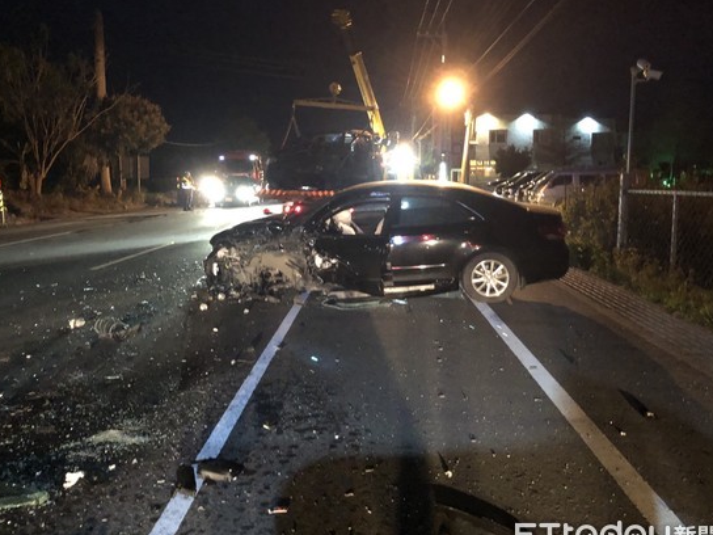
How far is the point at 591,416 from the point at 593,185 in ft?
45.8

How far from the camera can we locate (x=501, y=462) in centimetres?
493

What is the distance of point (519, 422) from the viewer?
5660 millimetres

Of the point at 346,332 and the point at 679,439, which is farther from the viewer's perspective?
the point at 346,332

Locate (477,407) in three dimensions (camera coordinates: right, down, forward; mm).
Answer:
(932, 1073, 6028)

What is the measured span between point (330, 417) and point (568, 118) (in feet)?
208

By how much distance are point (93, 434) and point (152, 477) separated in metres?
1.00

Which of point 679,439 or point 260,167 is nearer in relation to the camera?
point 679,439

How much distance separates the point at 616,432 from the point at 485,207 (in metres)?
4.88

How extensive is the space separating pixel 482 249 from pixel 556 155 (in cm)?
5724

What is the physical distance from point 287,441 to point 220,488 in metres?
0.80

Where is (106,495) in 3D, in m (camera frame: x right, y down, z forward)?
(-1.45, 1.32, 4.56)

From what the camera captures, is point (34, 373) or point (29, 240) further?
point (29, 240)

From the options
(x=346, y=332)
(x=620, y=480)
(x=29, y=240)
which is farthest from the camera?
(x=29, y=240)

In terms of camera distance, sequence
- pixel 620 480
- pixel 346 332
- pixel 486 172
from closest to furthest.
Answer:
pixel 620 480
pixel 346 332
pixel 486 172

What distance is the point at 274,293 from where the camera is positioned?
33.2ft

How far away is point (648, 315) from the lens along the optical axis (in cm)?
958

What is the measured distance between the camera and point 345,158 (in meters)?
19.8

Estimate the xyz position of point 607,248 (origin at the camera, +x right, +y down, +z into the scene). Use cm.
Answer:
(485, -37, 1514)

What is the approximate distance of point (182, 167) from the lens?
64.2 metres

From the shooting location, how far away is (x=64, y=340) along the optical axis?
27.8 ft

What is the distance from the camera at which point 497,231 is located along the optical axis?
32.3ft

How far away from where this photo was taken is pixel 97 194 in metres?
37.3
